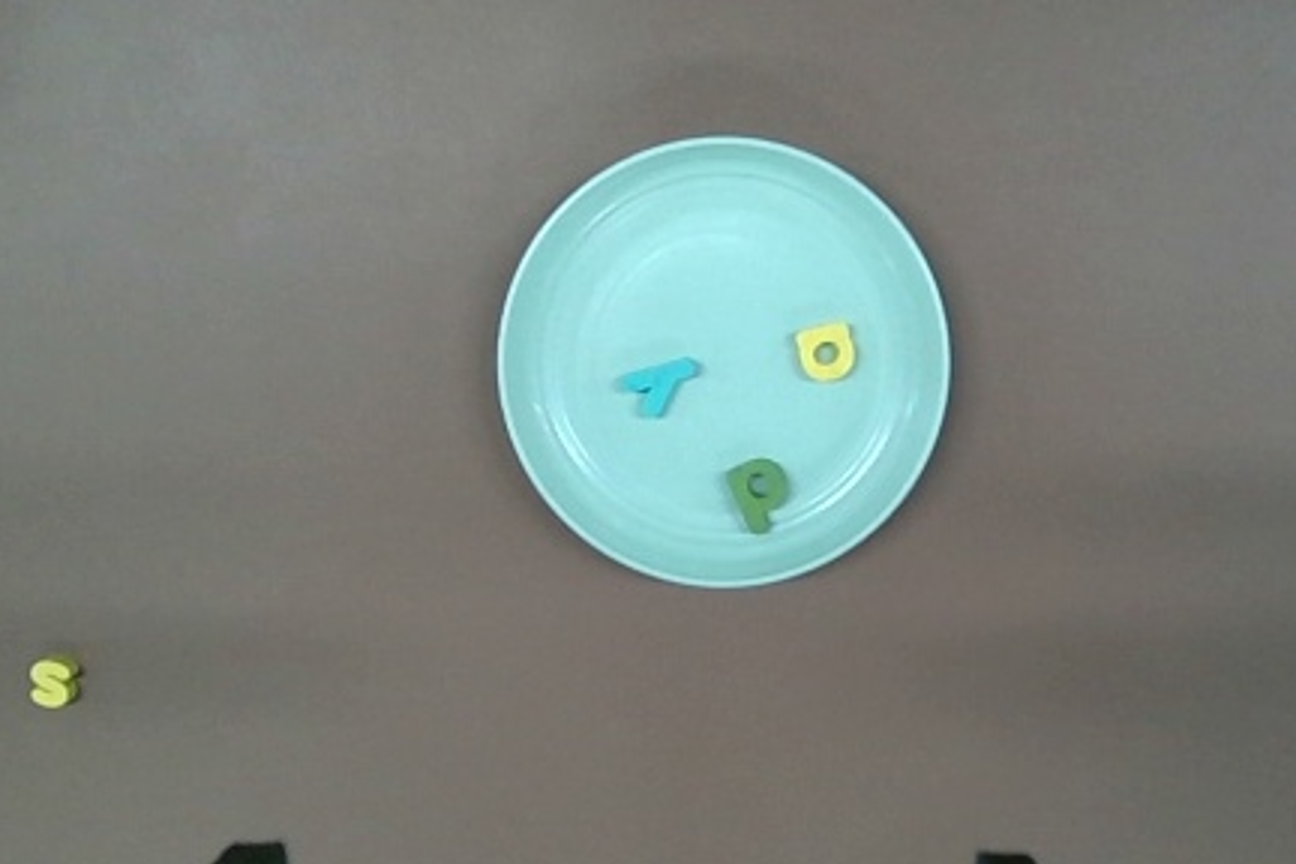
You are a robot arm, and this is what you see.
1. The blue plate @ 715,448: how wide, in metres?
0.198
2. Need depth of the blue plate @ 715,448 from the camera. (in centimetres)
53.7
